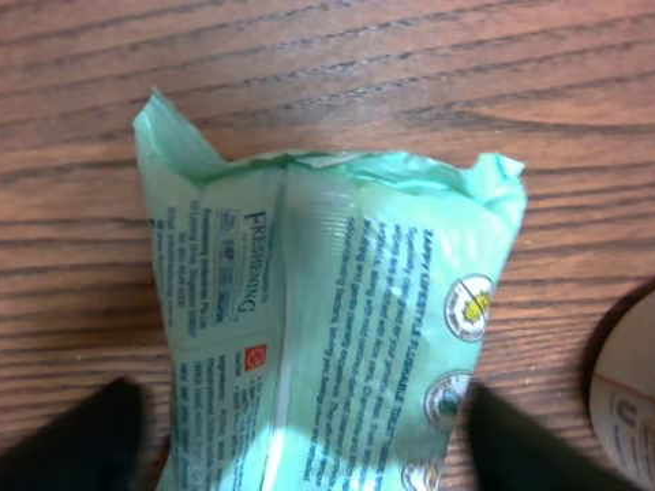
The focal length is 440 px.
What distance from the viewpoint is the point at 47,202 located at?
0.103 m

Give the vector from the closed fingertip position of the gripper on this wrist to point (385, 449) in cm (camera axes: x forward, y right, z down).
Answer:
(0.0, 1.9, 1.0)

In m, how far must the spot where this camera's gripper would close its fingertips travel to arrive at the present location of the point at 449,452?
0.061

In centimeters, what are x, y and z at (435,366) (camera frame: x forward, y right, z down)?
(9.0, 2.2, 2.4)

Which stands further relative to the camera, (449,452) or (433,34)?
(449,452)

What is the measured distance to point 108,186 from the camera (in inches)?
4.10

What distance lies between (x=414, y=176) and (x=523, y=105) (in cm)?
4.9

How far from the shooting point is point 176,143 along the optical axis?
79mm

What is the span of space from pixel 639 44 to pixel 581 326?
0.075 m

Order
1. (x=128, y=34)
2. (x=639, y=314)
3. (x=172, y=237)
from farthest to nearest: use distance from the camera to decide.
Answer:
1. (x=639, y=314)
2. (x=128, y=34)
3. (x=172, y=237)

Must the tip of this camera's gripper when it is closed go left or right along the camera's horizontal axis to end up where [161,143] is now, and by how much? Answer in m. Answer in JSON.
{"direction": "left", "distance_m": 0.023}

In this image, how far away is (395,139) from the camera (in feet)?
0.368

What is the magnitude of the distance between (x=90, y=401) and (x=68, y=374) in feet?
0.140

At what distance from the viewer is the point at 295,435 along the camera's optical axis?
0.094 meters

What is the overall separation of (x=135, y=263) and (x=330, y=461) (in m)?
0.066

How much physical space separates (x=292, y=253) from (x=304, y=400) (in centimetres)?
3.2

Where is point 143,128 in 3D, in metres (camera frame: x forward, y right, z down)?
(0.078, -0.033, -0.021)

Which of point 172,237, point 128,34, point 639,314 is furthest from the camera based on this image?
point 639,314

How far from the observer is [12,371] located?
108 mm

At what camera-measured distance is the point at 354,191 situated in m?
0.083

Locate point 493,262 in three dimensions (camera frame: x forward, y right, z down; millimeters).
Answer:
(91, 33, 3)

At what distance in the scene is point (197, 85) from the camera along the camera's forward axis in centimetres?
10.3

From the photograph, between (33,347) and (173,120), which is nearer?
(173,120)

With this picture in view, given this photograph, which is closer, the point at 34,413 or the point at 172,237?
the point at 172,237

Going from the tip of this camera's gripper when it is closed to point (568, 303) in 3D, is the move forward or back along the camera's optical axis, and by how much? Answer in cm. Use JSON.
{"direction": "forward", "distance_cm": 3.2}

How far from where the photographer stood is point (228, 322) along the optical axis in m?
0.083
